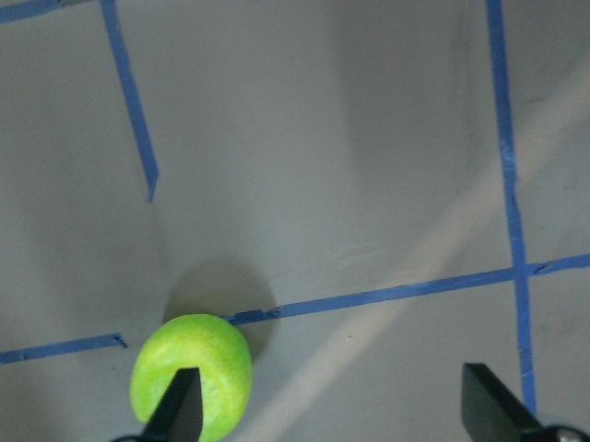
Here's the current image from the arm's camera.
Point (516, 233) is how far from the camera?
A: 0.031 m
B: 0.286 m
C: 0.137 m
D: 0.065 m
Answer: B: 0.286 m
Point (88, 326) is how far from the camera?
A: 0.210 m
B: 0.305 m
C: 0.100 m
D: 0.145 m
Answer: B: 0.305 m
Point (147, 229) is how far from the camera?
A: 2.115 m
B: 0.287 m
C: 0.559 m
D: 1.087 m
Answer: B: 0.287 m
